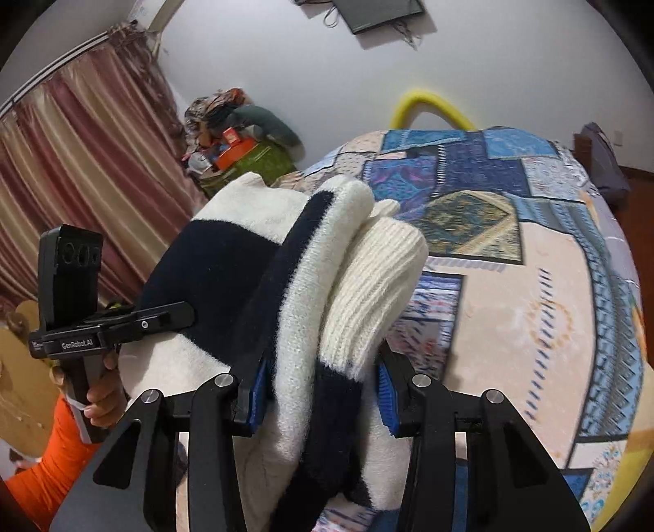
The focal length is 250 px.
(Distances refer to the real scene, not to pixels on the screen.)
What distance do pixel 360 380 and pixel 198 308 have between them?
0.120 meters

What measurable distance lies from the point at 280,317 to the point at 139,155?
2.001 meters

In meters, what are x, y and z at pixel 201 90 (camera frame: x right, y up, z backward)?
(-0.938, 1.443, -1.469)

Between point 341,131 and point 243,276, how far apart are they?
1.557m

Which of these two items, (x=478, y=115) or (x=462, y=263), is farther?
(x=478, y=115)

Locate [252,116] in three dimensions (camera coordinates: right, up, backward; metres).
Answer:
(-0.424, 0.989, -1.354)

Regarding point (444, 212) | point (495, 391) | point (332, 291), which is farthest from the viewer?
point (444, 212)

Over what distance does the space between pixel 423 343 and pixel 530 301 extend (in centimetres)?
12.8

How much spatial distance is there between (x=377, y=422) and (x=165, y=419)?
0.077m

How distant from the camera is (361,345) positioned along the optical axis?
3.46 inches

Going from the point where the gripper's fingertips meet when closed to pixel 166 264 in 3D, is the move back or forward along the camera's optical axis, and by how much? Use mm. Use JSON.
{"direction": "forward", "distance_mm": 56}

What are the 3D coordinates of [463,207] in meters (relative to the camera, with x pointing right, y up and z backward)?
(0.222, 0.099, -0.335)

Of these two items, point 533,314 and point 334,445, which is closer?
point 334,445

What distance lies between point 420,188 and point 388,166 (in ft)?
0.445

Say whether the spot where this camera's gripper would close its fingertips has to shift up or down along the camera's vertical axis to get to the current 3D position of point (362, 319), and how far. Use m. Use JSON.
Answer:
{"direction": "up", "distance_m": 0.019}

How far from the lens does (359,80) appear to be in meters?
1.090

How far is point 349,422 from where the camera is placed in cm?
8.0

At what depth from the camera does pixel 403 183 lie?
0.538 m

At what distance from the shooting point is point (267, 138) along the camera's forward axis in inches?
59.71

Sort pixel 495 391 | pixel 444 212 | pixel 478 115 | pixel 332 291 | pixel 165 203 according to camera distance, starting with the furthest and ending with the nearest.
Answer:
1. pixel 165 203
2. pixel 478 115
3. pixel 444 212
4. pixel 332 291
5. pixel 495 391

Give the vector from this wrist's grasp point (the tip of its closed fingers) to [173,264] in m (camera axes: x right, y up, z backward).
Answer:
(-0.118, 0.042, -0.051)

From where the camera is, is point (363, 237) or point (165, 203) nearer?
point (363, 237)

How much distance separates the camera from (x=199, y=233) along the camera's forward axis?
0.625 feet

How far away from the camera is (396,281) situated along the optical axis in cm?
9.7

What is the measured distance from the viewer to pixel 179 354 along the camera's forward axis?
0.142 m

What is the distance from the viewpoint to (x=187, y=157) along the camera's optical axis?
1642 millimetres

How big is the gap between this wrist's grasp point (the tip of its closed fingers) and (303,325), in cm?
4.5
